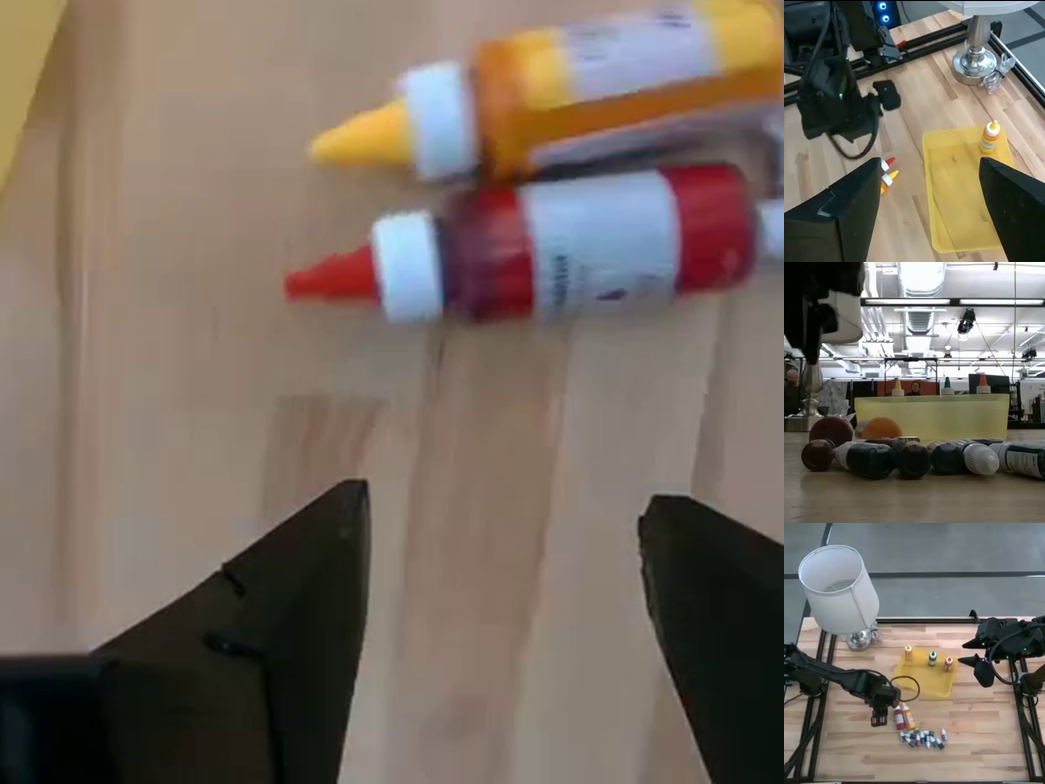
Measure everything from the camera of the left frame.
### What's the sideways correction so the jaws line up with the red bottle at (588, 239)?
It's 2.3 centimetres right.

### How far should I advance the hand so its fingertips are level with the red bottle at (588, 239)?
Approximately 8.0 centimetres.

